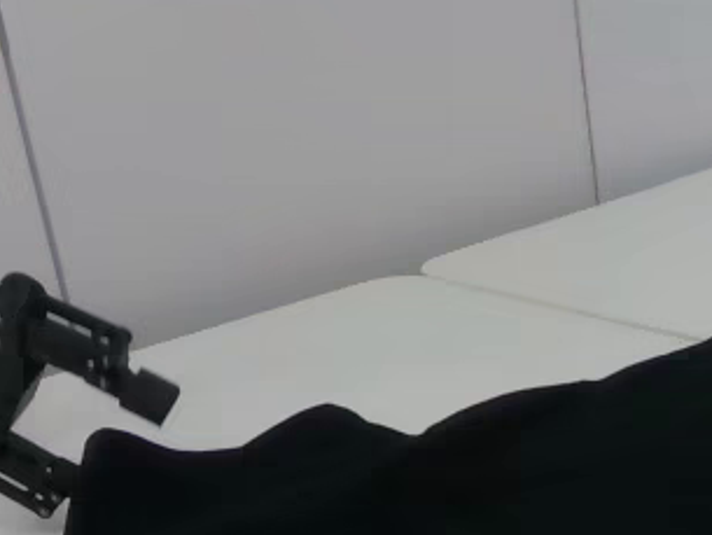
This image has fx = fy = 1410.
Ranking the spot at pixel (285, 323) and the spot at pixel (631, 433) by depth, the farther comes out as the spot at pixel (285, 323).
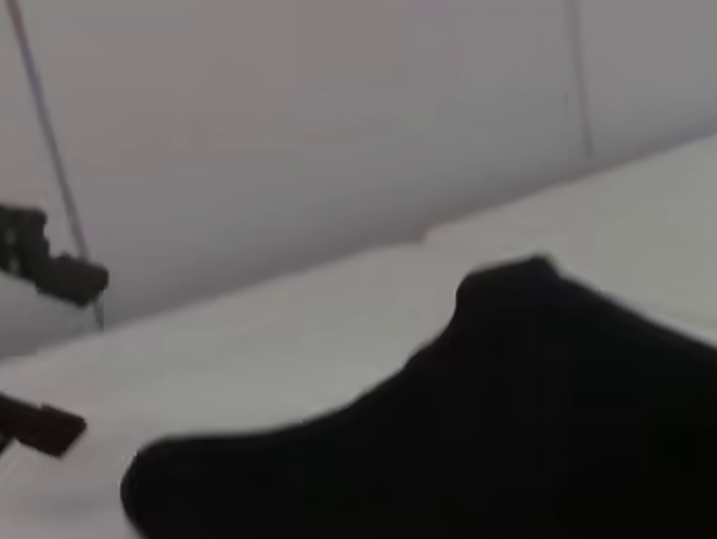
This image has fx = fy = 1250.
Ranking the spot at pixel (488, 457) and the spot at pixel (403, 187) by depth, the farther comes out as the spot at pixel (403, 187).
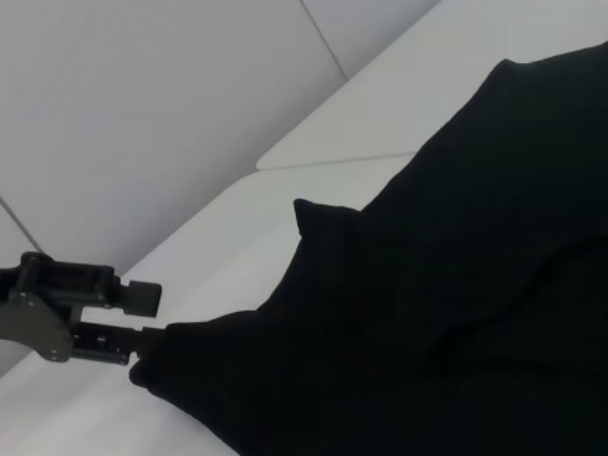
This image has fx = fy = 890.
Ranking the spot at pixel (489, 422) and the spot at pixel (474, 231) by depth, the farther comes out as the spot at pixel (474, 231).
